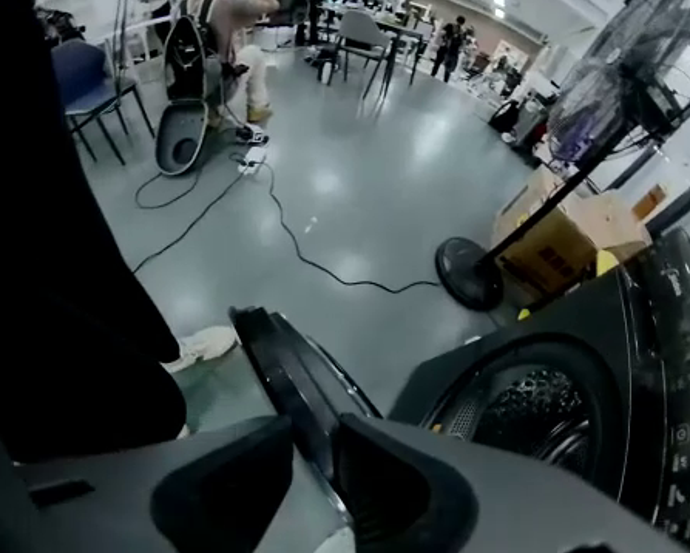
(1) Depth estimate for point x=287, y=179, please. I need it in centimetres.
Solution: 119.1 centimetres
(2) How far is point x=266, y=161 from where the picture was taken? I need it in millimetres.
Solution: 1237 millimetres
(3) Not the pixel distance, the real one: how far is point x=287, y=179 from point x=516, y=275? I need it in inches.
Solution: 53.8 inches
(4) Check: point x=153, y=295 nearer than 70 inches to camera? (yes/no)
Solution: yes
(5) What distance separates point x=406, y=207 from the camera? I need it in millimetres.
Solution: 1295 millimetres
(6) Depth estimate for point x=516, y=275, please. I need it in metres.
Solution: 1.208 metres
